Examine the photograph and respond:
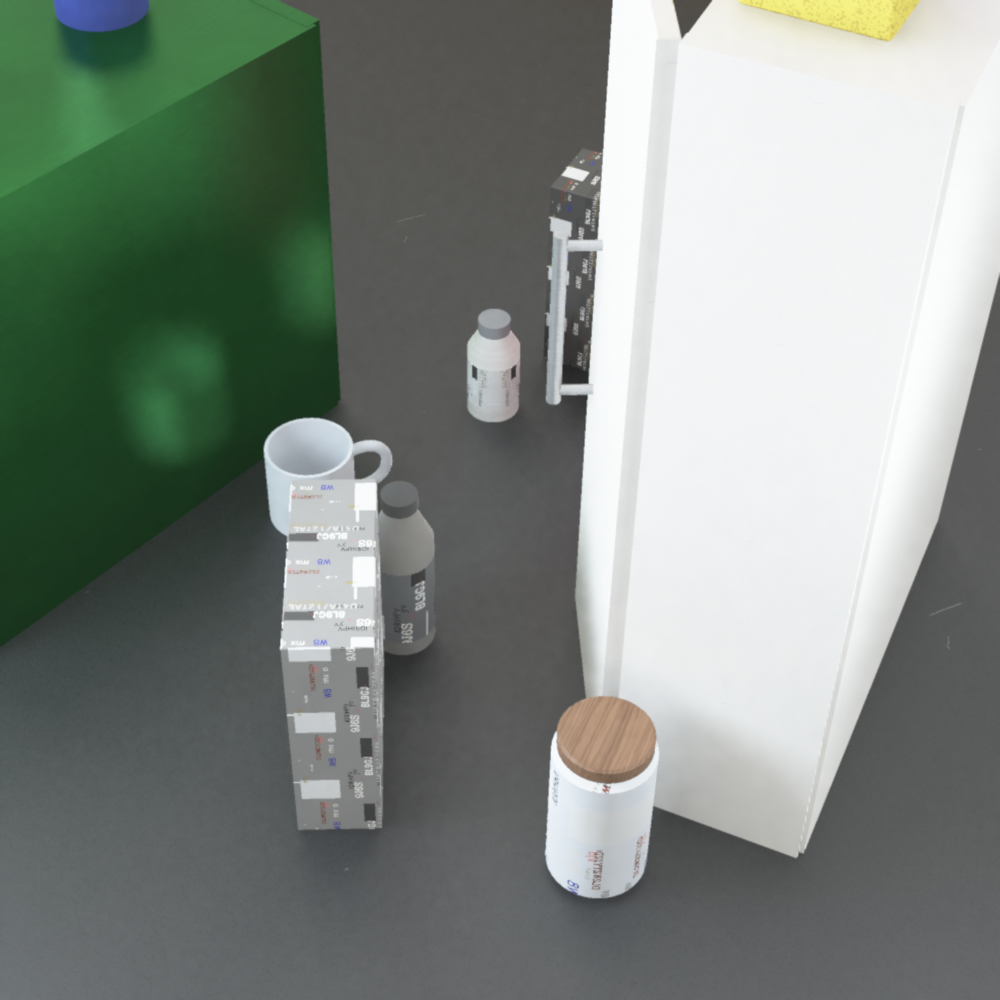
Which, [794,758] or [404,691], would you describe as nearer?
[794,758]

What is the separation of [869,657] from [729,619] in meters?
0.21

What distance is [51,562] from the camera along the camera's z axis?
5.160 feet

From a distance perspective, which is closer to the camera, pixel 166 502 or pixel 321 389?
pixel 166 502

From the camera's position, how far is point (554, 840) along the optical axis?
1378mm

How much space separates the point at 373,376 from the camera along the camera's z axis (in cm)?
183.4

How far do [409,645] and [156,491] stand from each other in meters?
0.27

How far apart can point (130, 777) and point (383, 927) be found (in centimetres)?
24.6

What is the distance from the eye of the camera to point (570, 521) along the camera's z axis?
1692 mm

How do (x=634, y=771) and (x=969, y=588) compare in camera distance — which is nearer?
(x=634, y=771)

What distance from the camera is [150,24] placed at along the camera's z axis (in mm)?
1517

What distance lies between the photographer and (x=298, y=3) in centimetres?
235.6

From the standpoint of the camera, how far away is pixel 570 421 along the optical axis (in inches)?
70.48

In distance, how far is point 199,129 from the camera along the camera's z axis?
146.9 centimetres

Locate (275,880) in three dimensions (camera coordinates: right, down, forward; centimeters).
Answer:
(-16.9, 28.6, 140.8)

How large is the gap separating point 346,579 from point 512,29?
3.842ft

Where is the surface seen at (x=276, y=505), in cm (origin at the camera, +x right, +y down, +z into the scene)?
(-19.8, 0.5, 165.6)
